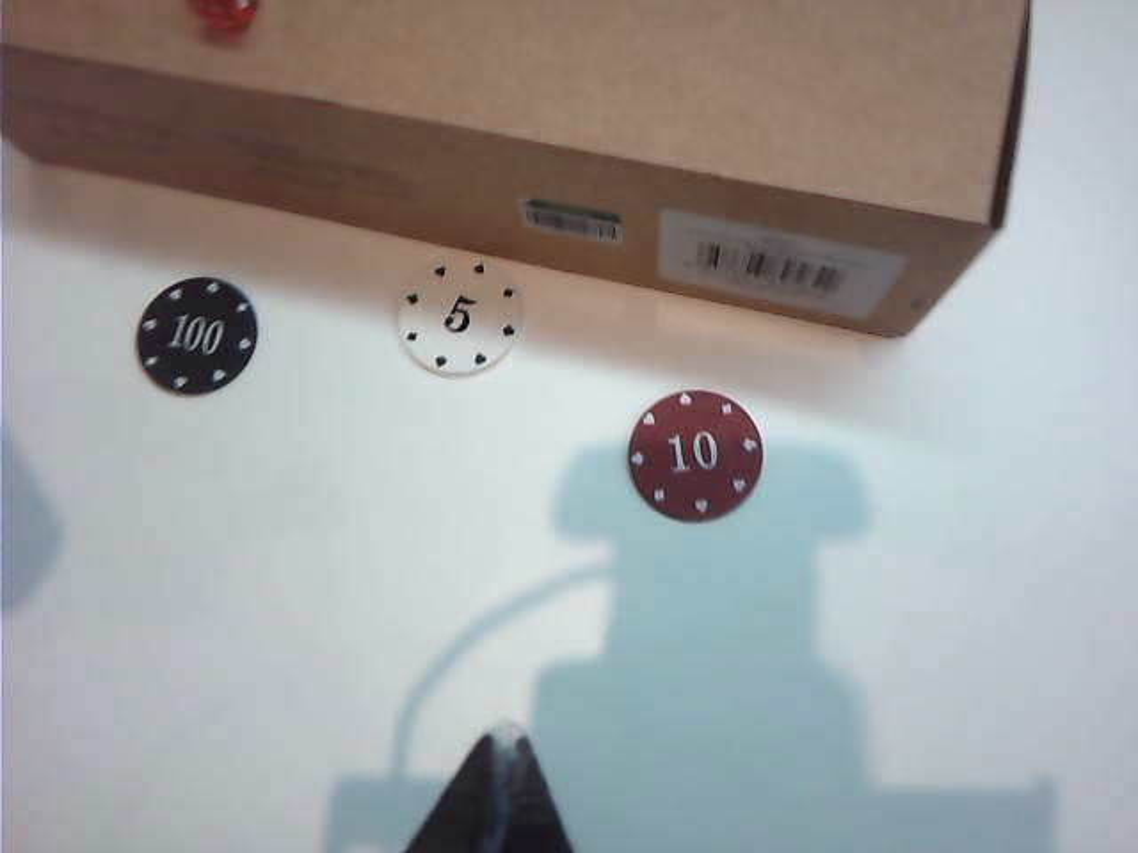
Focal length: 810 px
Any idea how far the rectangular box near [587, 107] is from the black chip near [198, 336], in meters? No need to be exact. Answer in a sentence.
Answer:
The 3D distance between the rectangular box near [587, 107] and the black chip near [198, 336] comes to 0.15 m.
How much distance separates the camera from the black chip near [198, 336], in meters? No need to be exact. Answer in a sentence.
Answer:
The camera sees the black chip near [198, 336] at a depth of 0.26 m.
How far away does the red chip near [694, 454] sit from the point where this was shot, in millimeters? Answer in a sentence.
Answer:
The range from the camera to the red chip near [694, 454] is 236 mm.
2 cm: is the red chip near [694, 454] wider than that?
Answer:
yes
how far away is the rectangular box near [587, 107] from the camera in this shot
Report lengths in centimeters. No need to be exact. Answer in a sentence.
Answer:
The range from the camera to the rectangular box near [587, 107] is 19 cm.
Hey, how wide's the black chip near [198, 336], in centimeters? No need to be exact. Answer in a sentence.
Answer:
For the black chip near [198, 336], the width is 4 cm.
